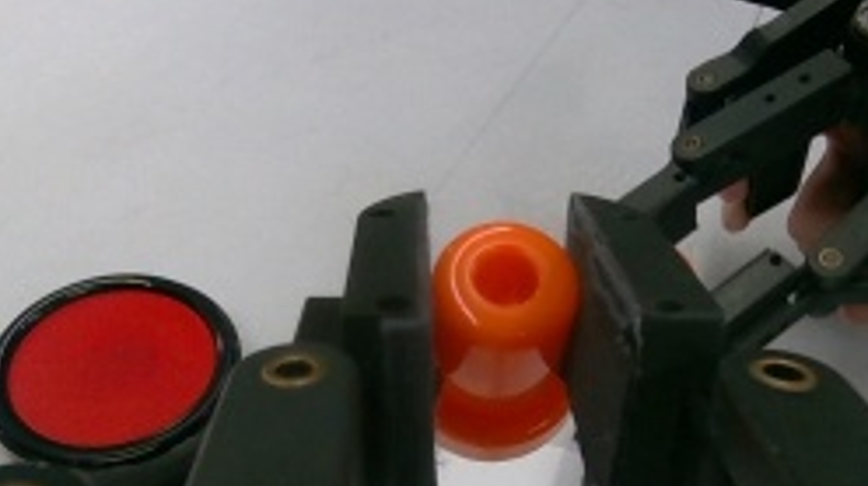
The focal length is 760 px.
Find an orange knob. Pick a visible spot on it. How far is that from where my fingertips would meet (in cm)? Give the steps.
Where the fingertips would meet: at (478, 299), depth ≈ 10.8 cm
Orange knob: at (502, 270), depth ≈ 9.9 cm
Forward = object depth - fingertip depth = 9.9 - 10.8 = -0.9 cm
Right of the fingertips ≈ 0.3 cm
Down from the fingertips ≈ -0.3 cm
Total distance = √(forward² + right² + down²) = √((-0.9)² + 0.3² + (-0.3)²) = 1.0 cm
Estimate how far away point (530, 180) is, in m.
0.310
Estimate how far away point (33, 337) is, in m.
0.214
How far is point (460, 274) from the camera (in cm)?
9.7
